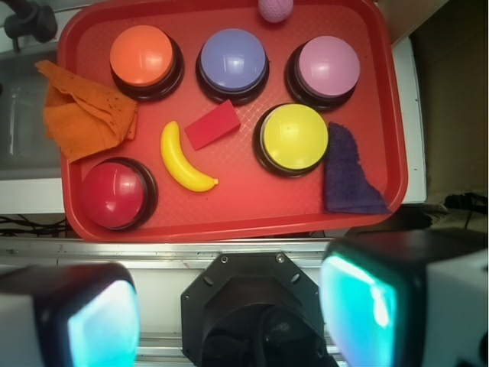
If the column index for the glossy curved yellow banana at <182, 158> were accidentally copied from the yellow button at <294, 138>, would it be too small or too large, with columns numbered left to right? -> too large
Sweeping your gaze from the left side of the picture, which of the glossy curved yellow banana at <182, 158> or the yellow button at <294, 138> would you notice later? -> the yellow button
